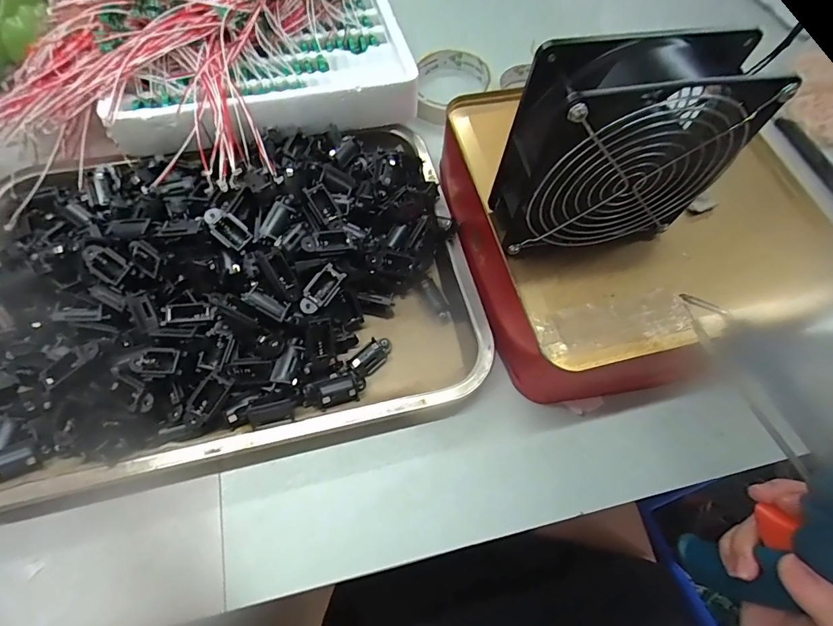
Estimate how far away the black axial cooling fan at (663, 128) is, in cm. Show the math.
Edge pixels: (511, 126), (796, 93)
Physical size ≈ 16.4 cm
Size in pixels = √((796 - 511)² + (126 - 93)²) = 287 px
Focal length ≈ 450 px
Distance = focal length × physical size / size in pixels = 450 × 16.4 / 287 = 25.7 cm
